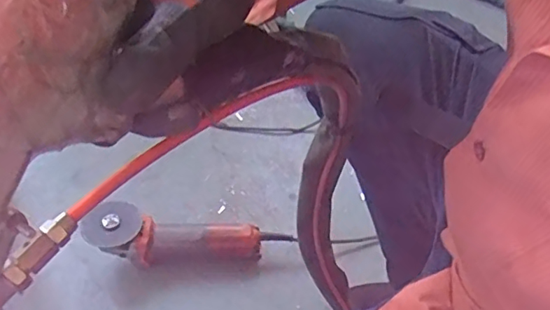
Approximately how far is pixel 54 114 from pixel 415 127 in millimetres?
409

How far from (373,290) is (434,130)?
40.8cm

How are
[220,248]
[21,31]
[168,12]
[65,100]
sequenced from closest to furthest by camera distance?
[21,31]
[65,100]
[168,12]
[220,248]

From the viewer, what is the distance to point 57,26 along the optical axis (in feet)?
0.702

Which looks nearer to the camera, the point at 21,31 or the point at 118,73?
the point at 21,31

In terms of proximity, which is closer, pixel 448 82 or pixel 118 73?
pixel 118 73

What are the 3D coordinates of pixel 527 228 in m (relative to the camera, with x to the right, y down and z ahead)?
(0.120, 0.035, 0.254)

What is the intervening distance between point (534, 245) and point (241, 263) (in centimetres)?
72.6

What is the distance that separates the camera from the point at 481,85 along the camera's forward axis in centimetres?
53.3

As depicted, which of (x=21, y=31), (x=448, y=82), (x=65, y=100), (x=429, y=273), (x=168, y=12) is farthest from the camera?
(x=448, y=82)

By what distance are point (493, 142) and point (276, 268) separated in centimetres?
67.0

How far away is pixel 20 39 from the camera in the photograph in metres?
0.206

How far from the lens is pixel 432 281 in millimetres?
433

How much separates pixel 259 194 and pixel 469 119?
58.7 centimetres

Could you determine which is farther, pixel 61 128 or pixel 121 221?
pixel 121 221

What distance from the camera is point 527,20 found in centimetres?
26.4

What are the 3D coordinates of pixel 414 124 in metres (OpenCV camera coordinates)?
(0.146, -0.032, 0.558)

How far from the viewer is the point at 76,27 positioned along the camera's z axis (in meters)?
0.220

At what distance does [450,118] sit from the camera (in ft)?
1.769

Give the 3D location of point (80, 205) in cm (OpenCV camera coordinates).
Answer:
(-10.5, 2.7, 28.9)

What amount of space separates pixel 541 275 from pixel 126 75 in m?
0.206

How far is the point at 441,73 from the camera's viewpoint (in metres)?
0.557

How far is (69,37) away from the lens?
22.0 cm
